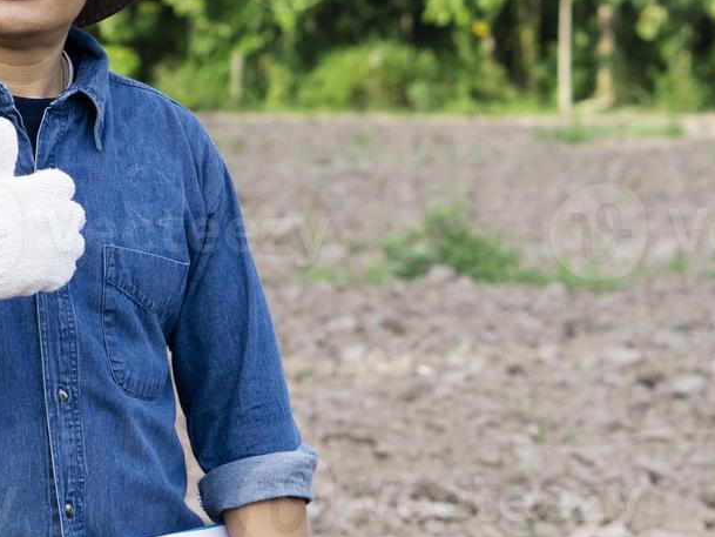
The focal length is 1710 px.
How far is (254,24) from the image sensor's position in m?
19.2

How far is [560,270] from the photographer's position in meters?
8.24

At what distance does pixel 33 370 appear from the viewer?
5.70ft

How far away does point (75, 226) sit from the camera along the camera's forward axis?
1.58m

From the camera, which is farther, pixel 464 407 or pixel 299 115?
pixel 299 115

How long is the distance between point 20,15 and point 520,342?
5052 millimetres

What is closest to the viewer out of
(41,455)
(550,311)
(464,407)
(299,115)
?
(41,455)

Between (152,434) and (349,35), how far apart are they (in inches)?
725

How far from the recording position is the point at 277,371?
1.94 m

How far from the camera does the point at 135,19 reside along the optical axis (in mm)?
19641

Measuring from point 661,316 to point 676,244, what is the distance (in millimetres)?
1774

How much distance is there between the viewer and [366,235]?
8969 mm

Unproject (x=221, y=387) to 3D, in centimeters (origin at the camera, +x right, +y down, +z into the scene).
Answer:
(-15, 13, 192)

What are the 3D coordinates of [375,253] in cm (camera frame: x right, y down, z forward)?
(9, -8, 857)

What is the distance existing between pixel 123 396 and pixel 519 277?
6.21 m

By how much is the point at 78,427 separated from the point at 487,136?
514 inches

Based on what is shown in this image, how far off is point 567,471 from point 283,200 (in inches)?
204

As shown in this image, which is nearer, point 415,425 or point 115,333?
point 115,333

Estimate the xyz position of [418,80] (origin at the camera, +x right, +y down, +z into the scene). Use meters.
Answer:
(0.67, -2.07, 18.87)

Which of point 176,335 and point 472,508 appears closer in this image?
point 176,335

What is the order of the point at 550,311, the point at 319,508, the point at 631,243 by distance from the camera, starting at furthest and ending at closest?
the point at 631,243 → the point at 550,311 → the point at 319,508

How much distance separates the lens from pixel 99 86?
181cm

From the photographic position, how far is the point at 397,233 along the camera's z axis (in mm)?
9093
